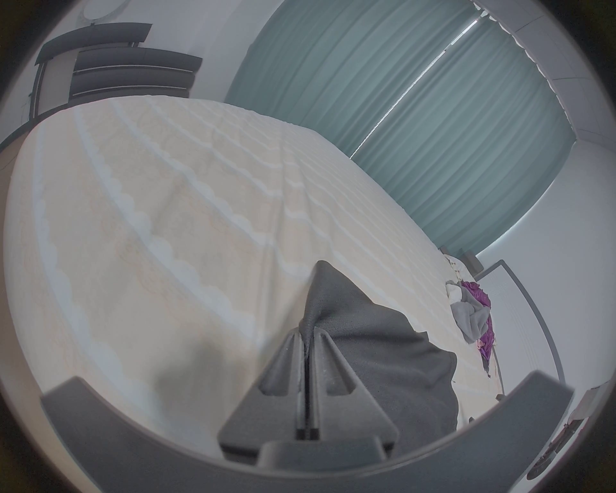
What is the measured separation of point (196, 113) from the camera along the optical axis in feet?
0.851

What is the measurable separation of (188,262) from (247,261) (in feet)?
0.158

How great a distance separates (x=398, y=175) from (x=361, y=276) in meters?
1.479

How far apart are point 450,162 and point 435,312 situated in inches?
58.71

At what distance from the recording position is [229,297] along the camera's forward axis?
0.367 ft

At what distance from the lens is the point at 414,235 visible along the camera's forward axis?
757 mm

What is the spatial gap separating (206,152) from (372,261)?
12.33 inches

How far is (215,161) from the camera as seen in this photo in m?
0.195

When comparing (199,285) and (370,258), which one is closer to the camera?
(199,285)

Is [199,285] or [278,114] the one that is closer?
[199,285]

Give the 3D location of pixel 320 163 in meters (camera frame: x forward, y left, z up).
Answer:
(0.496, -0.041, 0.265)

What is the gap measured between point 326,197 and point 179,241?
0.277m

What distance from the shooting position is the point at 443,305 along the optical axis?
1.342ft

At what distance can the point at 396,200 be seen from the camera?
56.29 inches

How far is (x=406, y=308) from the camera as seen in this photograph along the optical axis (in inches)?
10.05

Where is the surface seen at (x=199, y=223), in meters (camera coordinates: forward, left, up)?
(0.131, 0.096, 0.020)

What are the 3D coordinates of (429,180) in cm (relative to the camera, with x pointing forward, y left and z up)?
(122.9, -109.3, 59.1)

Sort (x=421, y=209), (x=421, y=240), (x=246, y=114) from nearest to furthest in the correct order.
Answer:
(x=246, y=114), (x=421, y=240), (x=421, y=209)

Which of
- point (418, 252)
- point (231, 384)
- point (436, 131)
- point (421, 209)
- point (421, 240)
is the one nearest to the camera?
point (231, 384)

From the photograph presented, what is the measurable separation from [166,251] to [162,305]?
41mm

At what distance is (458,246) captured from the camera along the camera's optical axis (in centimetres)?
141.7

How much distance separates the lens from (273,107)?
135.6 cm

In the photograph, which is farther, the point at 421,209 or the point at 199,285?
the point at 421,209
